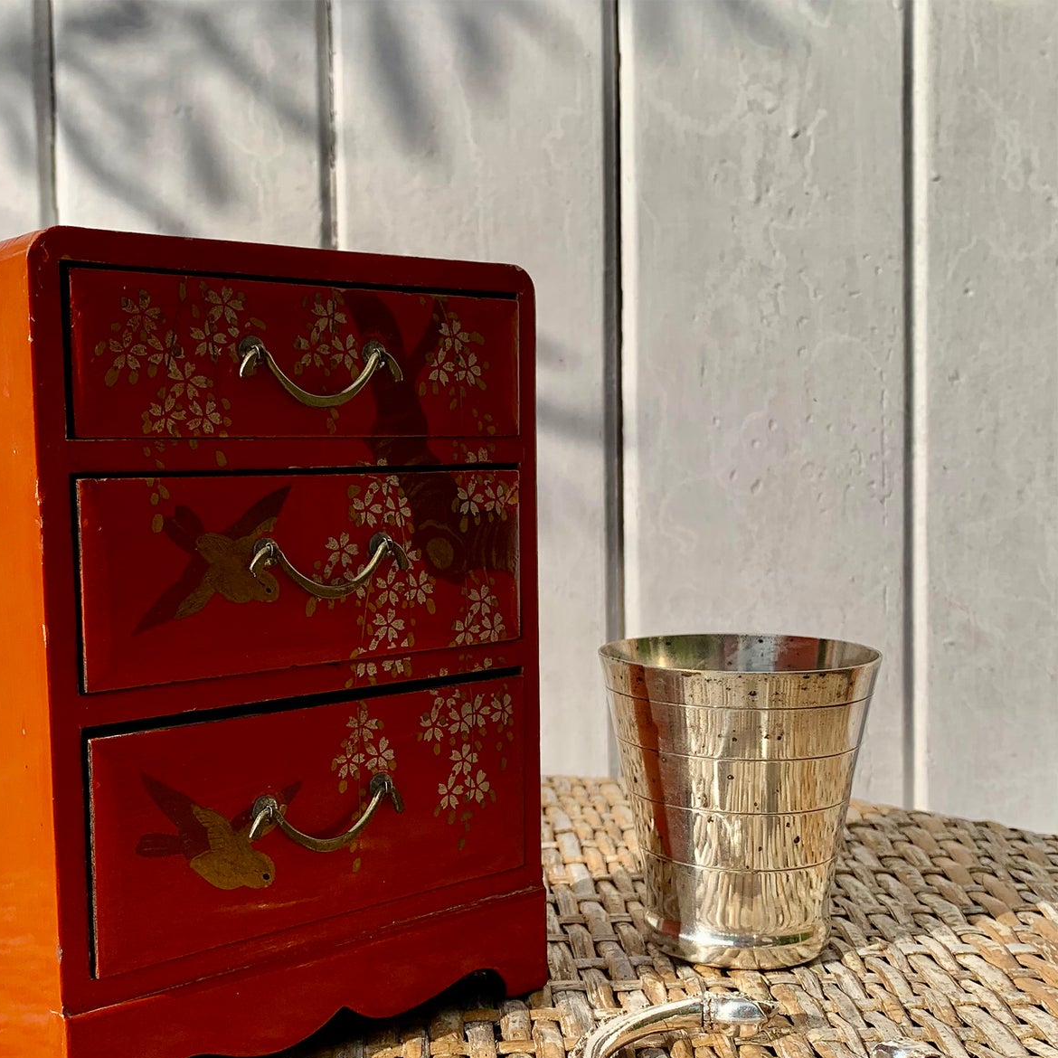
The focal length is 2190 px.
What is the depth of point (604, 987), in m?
0.458
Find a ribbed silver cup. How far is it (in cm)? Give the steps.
Location: (739, 784)
Edge pixels: (737, 633), (741, 967)
Apparent size = sqrt((741 - 737)**2 + (967 - 633)**2) = 334 px
Actual size ~ 7.1 cm
Distance from the camera = focal length * actual size / apparent size = 2190 * 7.1 / 334 = 46.6 cm
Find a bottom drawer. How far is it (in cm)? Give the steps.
Location: (320, 789)
Edge pixels: (93, 872), (523, 758)
Apparent size = sqrt((523 - 93)**2 + (872 - 758)**2) = 445 px
Actual size ~ 8.5 cm
Distance from the camera = focal length * actual size / apparent size = 2190 * 8.5 / 445 = 41.8 cm
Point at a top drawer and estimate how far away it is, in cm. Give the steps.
Location: (291, 361)
Edge pixels: (72, 349), (514, 369)
Apparent size = sqrt((514 - 72)**2 + (369 - 349)**2) = 442 px
Actual size ~ 8.2 cm
Distance from the camera = focal length * actual size / apparent size = 2190 * 8.2 / 442 = 40.6 cm
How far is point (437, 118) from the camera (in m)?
0.596
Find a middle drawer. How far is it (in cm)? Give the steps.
Location: (291, 570)
Edge pixels: (84, 589), (518, 550)
Apparent size = sqrt((518 - 84)**2 + (589 - 550)**2) = 436 px
Actual size ~ 8.2 cm
Distance from the camera = focal length * actual size / apparent size = 2190 * 8.2 / 436 = 41.2 cm
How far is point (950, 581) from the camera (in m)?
0.614
